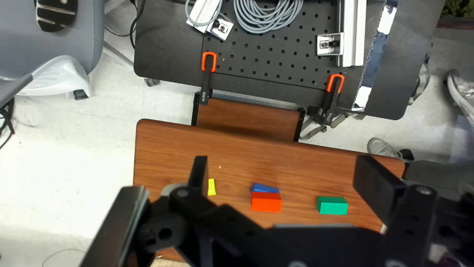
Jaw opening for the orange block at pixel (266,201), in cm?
4.0
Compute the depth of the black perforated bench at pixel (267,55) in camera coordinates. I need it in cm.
55.6
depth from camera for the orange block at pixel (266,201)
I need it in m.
0.585
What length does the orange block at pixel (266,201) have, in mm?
65
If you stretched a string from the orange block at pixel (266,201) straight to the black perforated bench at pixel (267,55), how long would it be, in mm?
308
